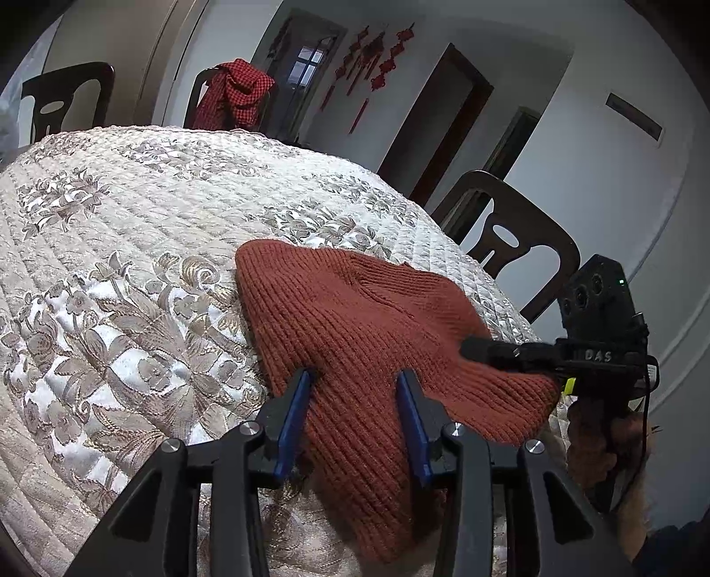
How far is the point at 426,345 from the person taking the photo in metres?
0.147

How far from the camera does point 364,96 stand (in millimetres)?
2128

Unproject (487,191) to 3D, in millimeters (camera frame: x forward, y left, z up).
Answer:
(598, -352, 291)

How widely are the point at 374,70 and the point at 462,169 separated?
4.591 ft

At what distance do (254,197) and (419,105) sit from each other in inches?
100.06

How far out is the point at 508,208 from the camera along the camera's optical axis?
1.870ft

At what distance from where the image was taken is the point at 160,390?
109mm

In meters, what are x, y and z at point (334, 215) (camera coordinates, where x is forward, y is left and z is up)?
(0.348, 0.022, 0.118)

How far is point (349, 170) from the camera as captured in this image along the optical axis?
594 millimetres

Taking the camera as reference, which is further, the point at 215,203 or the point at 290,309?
the point at 215,203

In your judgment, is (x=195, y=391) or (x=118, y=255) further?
(x=118, y=255)

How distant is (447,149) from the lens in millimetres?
2514

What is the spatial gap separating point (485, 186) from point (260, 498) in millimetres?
750

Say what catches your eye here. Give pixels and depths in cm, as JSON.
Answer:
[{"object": "quilted floral table cover", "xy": [133, 231], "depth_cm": 17.2}, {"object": "red checked cloth", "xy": [233, 93], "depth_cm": 77.8}, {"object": "rust-red ribbed knit garment", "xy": [368, 320], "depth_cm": 14.6}]

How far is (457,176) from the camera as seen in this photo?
2.560 meters

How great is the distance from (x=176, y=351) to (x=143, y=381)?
2.7 centimetres

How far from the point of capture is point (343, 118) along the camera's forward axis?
2.392 m

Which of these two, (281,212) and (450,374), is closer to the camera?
(450,374)
